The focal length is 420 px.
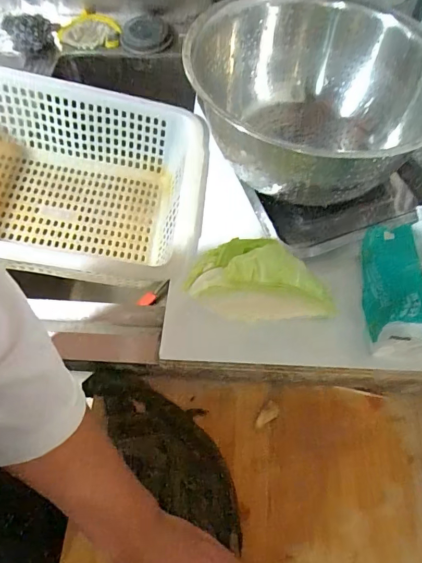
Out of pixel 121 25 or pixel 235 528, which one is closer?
pixel 235 528

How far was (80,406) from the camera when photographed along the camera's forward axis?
12.21 inches

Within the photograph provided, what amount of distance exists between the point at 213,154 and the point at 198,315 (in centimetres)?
23.1

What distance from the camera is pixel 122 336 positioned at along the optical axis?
1.496ft

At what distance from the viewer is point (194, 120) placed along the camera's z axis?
56.5cm

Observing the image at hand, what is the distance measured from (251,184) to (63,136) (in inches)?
11.43

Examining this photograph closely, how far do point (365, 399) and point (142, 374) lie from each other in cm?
25.5

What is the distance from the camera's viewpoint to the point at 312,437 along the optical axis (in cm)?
43.7

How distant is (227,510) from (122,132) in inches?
19.07

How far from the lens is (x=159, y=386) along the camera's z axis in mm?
471

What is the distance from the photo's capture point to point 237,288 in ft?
1.170

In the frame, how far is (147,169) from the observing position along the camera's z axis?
616 mm

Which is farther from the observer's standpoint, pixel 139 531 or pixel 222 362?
pixel 222 362

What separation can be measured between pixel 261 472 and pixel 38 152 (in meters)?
0.514

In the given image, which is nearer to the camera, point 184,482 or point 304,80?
point 184,482

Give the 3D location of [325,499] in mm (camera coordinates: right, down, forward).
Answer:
(119, 226, 410)

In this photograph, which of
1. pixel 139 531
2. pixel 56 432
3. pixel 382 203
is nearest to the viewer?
pixel 56 432

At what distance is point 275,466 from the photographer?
42.8 cm

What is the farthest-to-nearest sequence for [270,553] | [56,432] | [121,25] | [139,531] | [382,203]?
[121,25] > [382,203] > [270,553] > [139,531] > [56,432]

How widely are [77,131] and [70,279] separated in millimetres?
206

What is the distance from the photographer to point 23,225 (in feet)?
1.825

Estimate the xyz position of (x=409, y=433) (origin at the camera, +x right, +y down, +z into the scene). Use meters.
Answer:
(0.219, 0.168, 0.435)

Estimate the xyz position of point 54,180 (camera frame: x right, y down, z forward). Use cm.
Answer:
(-21.5, -13.8, 59.9)
